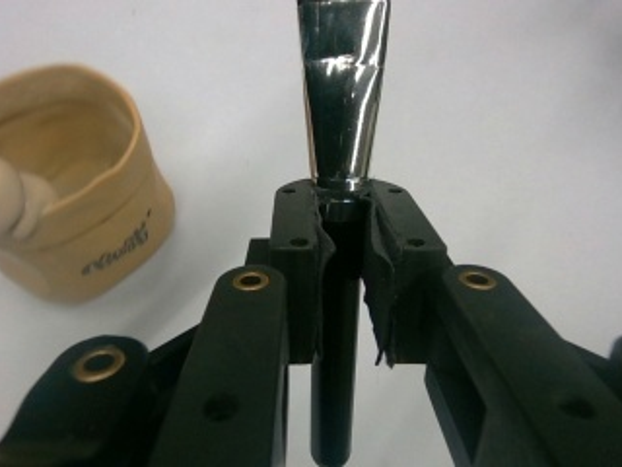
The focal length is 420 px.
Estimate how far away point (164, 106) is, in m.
0.26
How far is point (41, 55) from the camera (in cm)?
27.1
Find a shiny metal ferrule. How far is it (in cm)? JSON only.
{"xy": [341, 144], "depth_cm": 8.3}
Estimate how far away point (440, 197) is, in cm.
25.6
